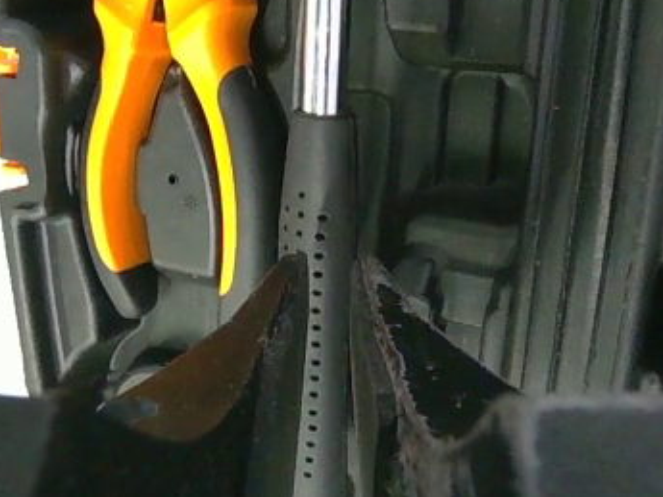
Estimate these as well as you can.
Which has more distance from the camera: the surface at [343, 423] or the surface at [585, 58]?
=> I'd go with the surface at [343, 423].
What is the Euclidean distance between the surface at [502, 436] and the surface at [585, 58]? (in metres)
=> About 0.114 m apart.
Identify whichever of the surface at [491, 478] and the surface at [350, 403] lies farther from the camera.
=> The surface at [350, 403] is the more distant one.
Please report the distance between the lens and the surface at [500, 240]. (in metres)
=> It's roughly 0.164 m from the lens.
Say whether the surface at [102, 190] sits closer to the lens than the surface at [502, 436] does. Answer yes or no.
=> No
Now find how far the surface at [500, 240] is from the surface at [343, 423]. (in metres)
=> About 0.060 m.
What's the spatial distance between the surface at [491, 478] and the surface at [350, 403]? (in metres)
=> Around 0.158 m.
